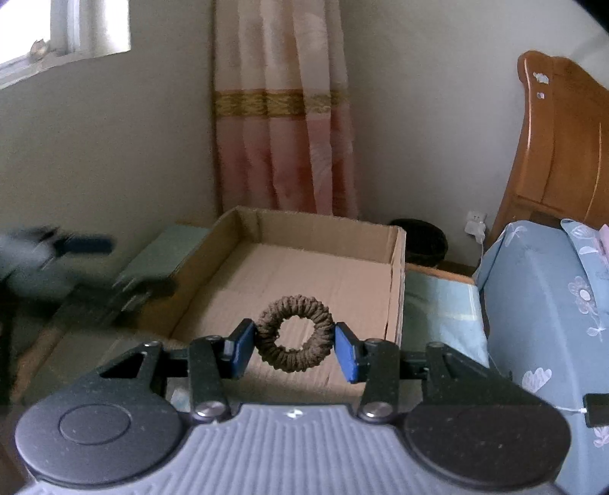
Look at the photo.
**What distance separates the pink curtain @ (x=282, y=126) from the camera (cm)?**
61.5 cm

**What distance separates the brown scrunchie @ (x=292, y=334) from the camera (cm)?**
31.0 cm

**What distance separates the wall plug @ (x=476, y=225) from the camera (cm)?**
98.4 cm

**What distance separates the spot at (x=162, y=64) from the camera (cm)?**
41.3 cm

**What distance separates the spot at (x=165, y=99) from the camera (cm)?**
46.2 cm

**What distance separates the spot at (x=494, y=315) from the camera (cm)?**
74.0 cm

